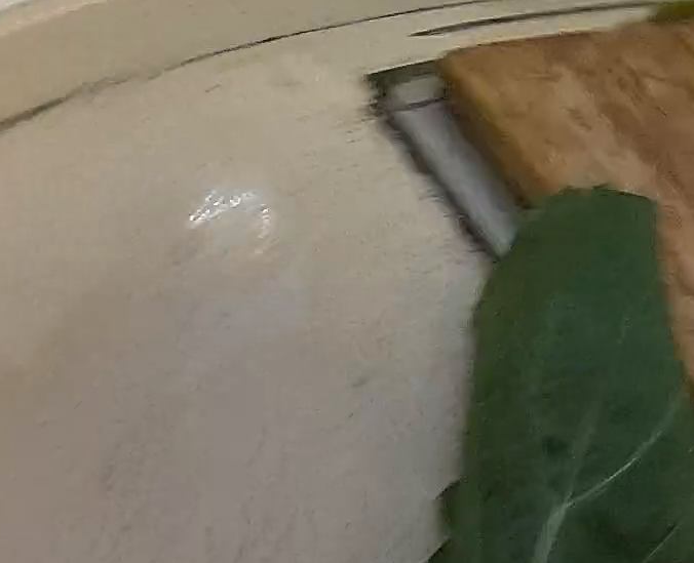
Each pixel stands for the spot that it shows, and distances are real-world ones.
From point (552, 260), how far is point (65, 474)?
0.14 m

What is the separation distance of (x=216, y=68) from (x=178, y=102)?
0.02 m

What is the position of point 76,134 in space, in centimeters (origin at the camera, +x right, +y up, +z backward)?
(-10.6, 5.8, -28.1)

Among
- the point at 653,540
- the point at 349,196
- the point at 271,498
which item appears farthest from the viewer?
the point at 349,196

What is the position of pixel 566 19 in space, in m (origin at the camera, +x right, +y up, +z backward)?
(0.096, 0.126, -0.338)

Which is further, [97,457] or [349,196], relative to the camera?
[349,196]

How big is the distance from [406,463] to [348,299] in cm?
5.6

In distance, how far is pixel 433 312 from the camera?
0.764ft

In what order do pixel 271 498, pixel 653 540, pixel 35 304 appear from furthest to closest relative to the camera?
pixel 35 304 → pixel 271 498 → pixel 653 540

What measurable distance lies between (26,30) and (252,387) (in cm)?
16.2

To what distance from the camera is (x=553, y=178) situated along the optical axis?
23.6cm

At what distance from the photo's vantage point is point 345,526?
0.625 feet

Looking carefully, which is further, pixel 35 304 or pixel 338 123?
pixel 338 123

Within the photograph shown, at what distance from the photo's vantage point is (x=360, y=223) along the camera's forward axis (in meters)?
0.26

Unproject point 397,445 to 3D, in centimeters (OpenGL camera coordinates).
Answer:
(1.3, -4.4, -20.5)

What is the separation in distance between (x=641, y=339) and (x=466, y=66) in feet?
0.45

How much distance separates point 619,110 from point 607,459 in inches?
5.98

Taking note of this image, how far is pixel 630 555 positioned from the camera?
141 mm

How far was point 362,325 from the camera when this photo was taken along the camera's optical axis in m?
0.23

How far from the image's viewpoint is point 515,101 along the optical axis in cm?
25.8

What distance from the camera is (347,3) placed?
1.018 ft

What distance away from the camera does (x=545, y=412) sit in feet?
0.54
